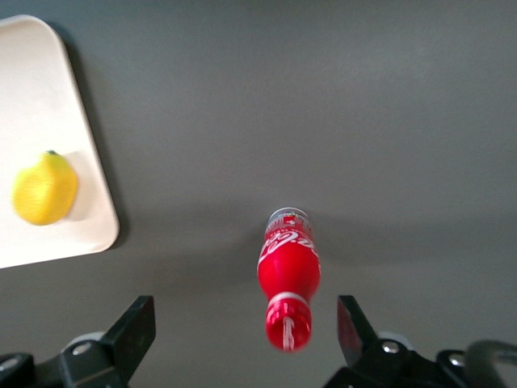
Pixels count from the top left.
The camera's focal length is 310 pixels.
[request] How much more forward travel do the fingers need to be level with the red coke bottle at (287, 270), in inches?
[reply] 2.1 in along the approach axis.
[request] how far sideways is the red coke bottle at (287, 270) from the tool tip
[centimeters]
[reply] It comes to 2.7 cm to the right.
